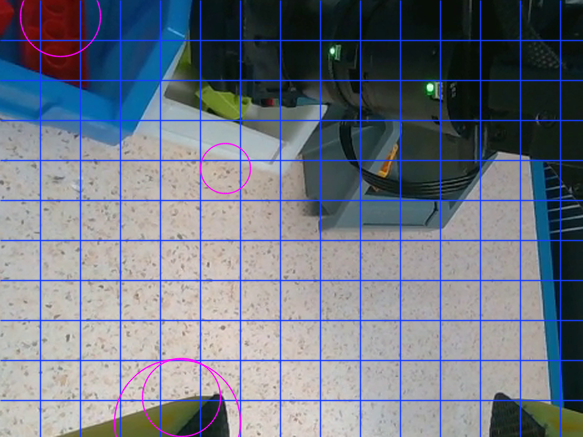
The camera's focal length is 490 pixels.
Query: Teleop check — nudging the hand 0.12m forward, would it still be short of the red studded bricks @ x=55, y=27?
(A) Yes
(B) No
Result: (A) Yes
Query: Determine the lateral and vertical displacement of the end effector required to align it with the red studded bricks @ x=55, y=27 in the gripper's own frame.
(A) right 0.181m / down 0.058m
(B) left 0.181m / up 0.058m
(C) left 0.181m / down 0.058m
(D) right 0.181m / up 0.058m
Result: (B) left 0.181m / up 0.058m
